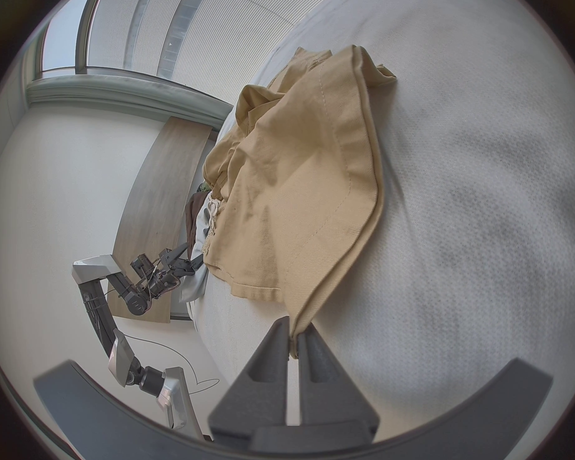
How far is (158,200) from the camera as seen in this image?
2.875 ft

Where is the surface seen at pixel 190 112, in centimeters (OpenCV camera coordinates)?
(-79.1, -94.9, 102.4)

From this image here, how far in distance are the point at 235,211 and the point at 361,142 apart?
0.215 metres

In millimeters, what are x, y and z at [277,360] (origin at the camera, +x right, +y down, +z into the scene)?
(-4, 54, 55)

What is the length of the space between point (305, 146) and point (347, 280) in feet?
0.350

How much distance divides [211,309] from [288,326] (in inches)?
13.48

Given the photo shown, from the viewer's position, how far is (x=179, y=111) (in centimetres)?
98.4

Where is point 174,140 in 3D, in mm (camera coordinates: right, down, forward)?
(-882, -705, 1020)

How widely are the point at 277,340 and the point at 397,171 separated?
0.106 m

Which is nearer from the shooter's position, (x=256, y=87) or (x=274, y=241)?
(x=274, y=241)

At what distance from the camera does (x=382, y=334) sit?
0.064 metres

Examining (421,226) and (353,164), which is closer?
(421,226)

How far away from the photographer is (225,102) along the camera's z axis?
1038 millimetres

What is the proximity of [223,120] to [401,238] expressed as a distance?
153.4cm

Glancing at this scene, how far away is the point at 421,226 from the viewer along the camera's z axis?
6.0 cm

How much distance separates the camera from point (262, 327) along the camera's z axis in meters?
0.154

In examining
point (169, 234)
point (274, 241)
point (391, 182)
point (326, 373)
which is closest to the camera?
point (326, 373)

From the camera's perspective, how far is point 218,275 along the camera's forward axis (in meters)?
0.301

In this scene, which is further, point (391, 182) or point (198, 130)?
point (198, 130)

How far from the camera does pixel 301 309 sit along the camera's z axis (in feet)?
0.257

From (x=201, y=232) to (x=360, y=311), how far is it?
48.7cm

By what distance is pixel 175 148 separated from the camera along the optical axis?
1.014 meters

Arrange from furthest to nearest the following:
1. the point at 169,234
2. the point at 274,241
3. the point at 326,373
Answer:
the point at 169,234 → the point at 274,241 → the point at 326,373
